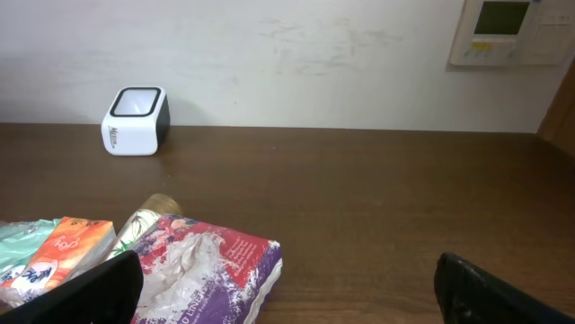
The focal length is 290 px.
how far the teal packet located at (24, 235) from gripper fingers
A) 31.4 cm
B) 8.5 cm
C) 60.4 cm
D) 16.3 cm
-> A
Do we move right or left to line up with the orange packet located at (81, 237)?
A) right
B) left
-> B
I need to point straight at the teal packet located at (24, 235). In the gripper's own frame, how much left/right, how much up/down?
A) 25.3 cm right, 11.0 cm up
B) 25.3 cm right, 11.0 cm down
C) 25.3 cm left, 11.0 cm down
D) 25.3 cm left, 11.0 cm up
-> C
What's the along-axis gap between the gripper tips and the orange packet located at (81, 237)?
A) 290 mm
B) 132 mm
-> B
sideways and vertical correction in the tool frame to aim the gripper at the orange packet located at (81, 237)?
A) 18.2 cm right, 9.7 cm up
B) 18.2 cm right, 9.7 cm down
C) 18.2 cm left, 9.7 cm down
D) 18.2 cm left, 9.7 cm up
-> C
